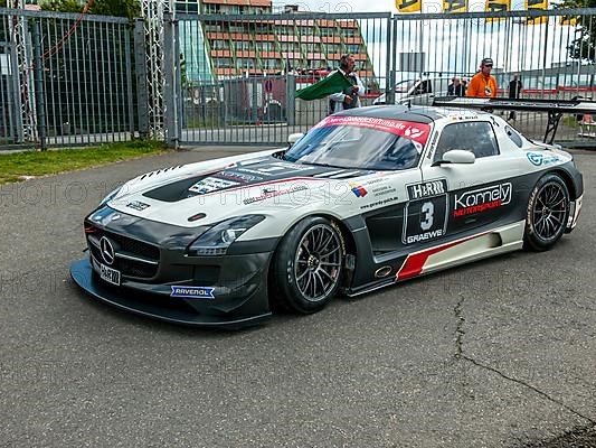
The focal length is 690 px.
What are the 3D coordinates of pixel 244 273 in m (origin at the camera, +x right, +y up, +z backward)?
(-0.33, -0.31, -4.24)

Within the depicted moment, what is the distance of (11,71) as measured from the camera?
13950 mm

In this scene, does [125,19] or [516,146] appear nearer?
[516,146]

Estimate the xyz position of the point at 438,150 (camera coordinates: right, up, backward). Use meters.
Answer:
(1.15, 0.60, -5.59)

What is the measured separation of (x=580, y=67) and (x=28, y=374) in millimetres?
13119

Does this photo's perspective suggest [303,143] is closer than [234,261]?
No

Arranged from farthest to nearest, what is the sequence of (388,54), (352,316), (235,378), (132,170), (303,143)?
(388,54)
(132,170)
(303,143)
(352,316)
(235,378)

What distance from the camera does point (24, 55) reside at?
569 inches

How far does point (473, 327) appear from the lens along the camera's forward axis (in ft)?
14.6

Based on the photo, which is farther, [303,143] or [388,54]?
[388,54]

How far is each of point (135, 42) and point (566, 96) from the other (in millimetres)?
8926

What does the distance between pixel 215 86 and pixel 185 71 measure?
0.72 metres

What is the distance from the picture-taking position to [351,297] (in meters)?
4.92

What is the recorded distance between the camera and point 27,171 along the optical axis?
424 inches

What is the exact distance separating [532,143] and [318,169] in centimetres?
247

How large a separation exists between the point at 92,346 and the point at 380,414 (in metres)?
1.78

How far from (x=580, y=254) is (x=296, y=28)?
31.0 feet

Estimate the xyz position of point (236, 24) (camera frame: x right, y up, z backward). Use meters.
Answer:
(-1.27, 4.11, -14.19)

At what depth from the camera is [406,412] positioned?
3318mm

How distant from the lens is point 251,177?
5.13 meters

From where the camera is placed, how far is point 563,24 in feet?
44.9

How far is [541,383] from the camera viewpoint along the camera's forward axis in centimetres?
365

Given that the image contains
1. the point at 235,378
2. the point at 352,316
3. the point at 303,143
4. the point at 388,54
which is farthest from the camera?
the point at 388,54
